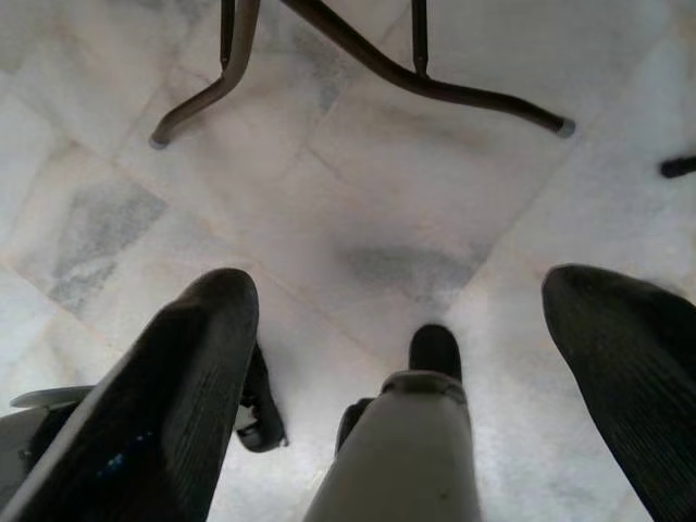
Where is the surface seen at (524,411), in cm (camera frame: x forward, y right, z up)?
(58.9, 23.7, -21.5)

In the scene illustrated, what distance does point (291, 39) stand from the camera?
70.5cm

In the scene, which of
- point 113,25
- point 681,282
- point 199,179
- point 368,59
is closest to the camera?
point 368,59

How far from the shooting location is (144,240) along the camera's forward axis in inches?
28.45

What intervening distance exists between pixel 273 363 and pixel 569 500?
444 millimetres

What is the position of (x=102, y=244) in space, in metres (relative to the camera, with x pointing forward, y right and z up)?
(0.738, -0.422, 0.016)

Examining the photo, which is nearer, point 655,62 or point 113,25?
point 655,62

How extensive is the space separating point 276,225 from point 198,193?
148 millimetres

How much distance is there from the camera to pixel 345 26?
41.8 cm

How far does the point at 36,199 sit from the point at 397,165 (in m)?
0.646

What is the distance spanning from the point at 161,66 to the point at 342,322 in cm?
54.8

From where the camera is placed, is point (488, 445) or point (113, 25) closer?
point (488, 445)

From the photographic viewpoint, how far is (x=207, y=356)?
69 millimetres

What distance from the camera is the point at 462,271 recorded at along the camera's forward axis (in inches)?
24.50

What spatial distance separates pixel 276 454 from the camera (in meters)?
0.645

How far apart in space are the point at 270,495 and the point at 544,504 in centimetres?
38.3

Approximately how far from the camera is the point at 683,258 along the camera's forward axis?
0.575 metres

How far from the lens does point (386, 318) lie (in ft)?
2.086

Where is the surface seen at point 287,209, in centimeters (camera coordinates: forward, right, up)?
(68.0, -9.7, 6.9)

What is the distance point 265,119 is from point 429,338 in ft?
1.397

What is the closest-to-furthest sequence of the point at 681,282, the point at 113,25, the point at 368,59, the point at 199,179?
the point at 368,59 < the point at 681,282 < the point at 199,179 < the point at 113,25

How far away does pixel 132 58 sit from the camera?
0.784m

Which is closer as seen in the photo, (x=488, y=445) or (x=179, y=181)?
(x=488, y=445)
